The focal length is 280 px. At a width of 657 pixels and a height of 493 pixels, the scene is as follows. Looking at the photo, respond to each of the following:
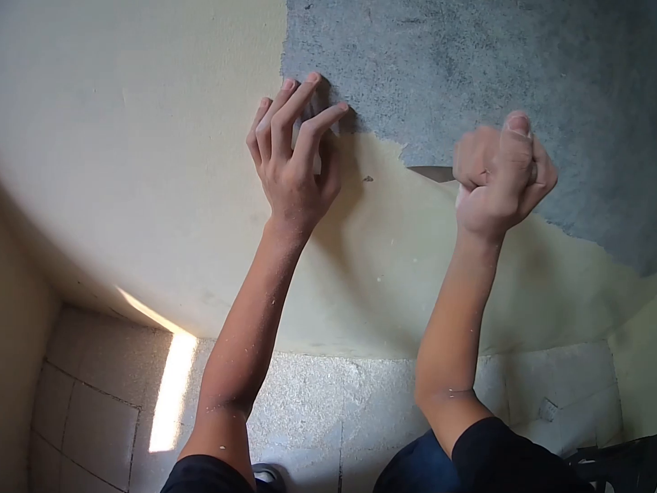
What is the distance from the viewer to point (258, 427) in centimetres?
64.8

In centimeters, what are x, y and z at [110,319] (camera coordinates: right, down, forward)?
(-80.8, 27.3, 77.5)

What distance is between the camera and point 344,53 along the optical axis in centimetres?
21.7

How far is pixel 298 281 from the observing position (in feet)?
1.649

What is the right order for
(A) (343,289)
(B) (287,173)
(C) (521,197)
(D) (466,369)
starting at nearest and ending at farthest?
(C) (521,197) → (B) (287,173) → (D) (466,369) → (A) (343,289)

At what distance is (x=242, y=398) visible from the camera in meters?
0.304

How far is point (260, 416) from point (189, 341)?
328mm

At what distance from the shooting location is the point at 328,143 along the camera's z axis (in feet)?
0.900

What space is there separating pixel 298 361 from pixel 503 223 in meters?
0.761

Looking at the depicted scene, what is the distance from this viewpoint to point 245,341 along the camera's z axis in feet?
1.024

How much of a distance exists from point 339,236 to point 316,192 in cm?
13.7

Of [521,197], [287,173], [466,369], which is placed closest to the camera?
[521,197]

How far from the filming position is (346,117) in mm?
271

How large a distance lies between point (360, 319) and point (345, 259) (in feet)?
0.747

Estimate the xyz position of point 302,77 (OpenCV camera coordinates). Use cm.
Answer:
(-2.6, -16.6, 23.7)

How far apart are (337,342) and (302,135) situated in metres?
0.616

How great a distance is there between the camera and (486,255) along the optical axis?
0.218 m

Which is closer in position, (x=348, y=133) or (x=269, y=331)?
(x=348, y=133)

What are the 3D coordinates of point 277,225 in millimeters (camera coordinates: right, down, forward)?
(-60, -25, 326)

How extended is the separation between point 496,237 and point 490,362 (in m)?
0.903

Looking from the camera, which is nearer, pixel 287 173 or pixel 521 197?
pixel 521 197

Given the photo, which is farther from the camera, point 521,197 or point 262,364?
point 262,364

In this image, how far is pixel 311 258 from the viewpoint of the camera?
0.453m
